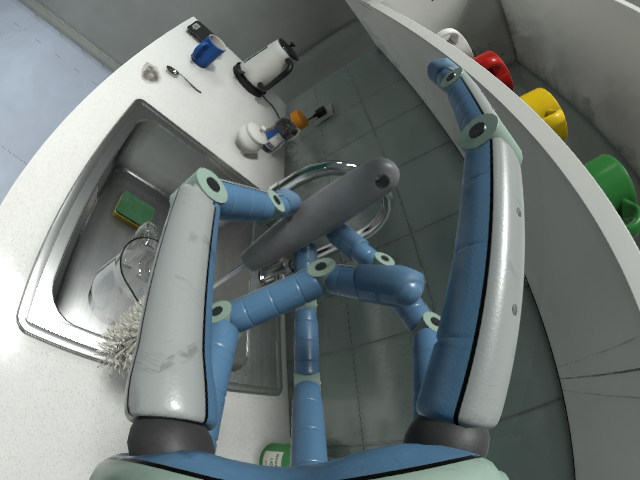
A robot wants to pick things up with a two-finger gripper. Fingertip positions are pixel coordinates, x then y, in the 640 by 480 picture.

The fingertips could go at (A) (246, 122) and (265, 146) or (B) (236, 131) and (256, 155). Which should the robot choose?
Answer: A

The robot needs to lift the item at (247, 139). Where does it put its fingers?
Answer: [[245, 123], [265, 145]]

